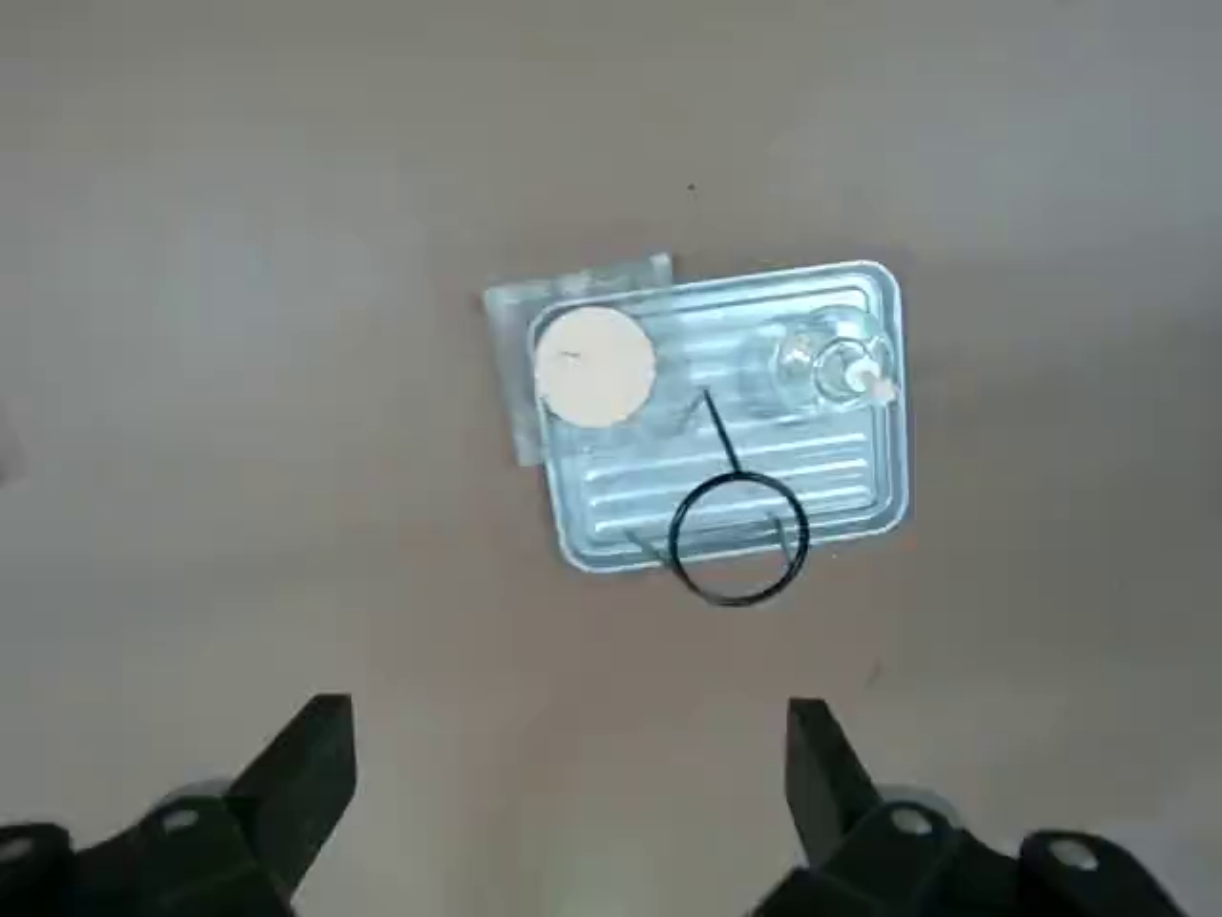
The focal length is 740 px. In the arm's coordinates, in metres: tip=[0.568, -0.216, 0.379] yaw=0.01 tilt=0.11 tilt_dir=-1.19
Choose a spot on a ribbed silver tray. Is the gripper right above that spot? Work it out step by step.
Ribbed silver tray: at (617, 482)
Spot straight below the gripper: (590, 420)
Error right in the image ≈ 0.020 m
Error up in the image ≈ -0.047 m
Image right, in the arm's axes = (cos(yaw), sin(yaw)) = (cos(0.01), sin(0.01)) = (1.000, 0.010)
Image up, in the arm's axes = (-sin(yaw), cos(yaw)) = (-0.010, 1.000)
Move = error right × image right + error up × image up = 0.020 × (1.000, 0.010) + (-0.047) × (-0.010, 1.000) = (0.020, -0.047) m
New position = tip + move = (0.568, -0.216) + (0.020, -0.047) = (0.588, -0.263) m
Distance to move = √(0.020² + (-0.047)²) = 0.051 m
Lined up (within 0.02 m)? 0.051 ≥ 0.02, so no
